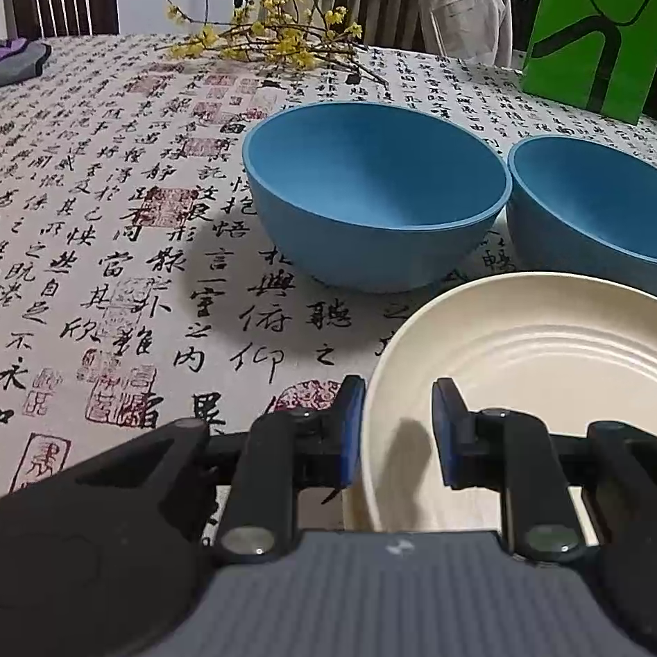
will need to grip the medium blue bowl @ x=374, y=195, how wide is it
125 millimetres
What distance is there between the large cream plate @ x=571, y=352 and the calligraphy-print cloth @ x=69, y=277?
286 millimetres
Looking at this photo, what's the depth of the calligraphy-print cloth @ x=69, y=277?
271 millimetres
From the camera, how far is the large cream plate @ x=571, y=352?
225 millimetres
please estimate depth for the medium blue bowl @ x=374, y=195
357 millimetres
